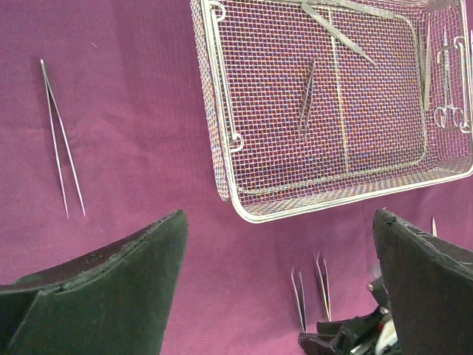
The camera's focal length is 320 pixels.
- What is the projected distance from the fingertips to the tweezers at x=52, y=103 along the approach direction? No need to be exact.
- 14 centimeters
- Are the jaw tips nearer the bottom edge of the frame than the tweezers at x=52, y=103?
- yes
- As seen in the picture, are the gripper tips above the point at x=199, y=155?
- no
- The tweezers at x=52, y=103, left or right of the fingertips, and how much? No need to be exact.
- left 19 centimeters
